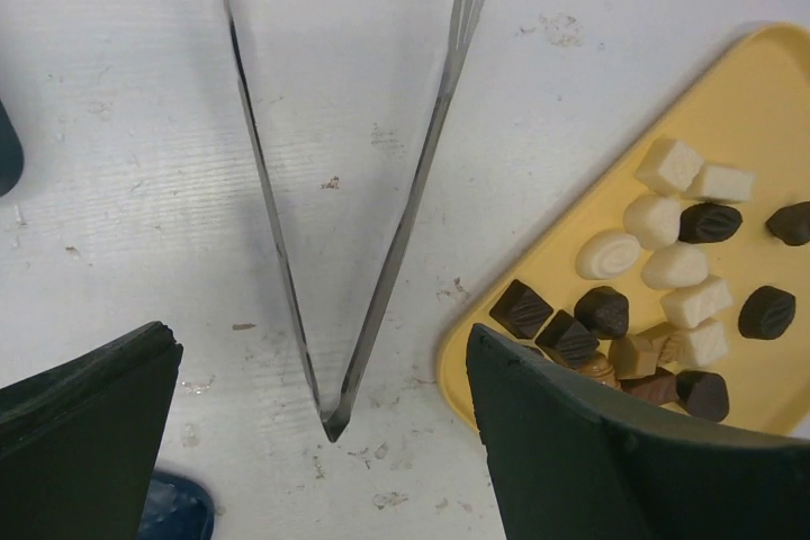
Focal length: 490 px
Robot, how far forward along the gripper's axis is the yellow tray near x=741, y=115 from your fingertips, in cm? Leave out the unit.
18.5
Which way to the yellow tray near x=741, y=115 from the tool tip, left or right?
right
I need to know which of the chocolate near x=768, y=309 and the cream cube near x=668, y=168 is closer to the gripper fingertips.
cream cube
